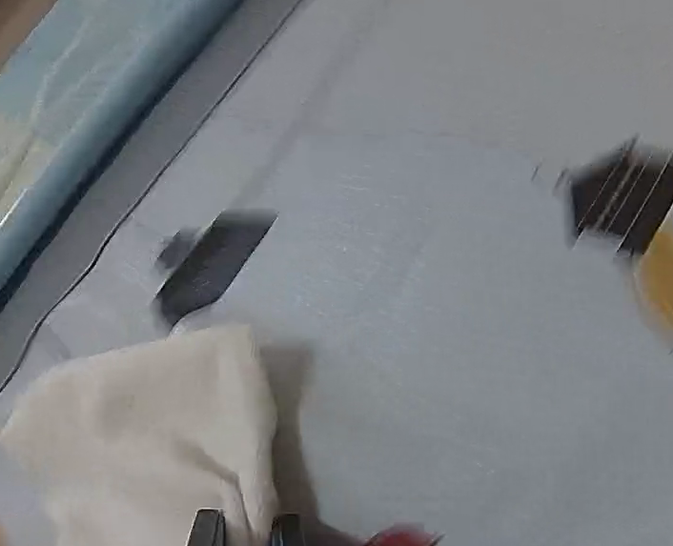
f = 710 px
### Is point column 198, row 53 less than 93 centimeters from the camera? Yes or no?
Yes.

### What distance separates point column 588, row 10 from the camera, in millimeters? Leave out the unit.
211

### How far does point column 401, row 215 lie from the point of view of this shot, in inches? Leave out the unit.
8.3

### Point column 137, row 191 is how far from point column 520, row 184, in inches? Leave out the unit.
9.0

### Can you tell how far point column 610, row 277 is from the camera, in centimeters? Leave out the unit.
15.3

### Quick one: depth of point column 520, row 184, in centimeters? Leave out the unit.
18.8

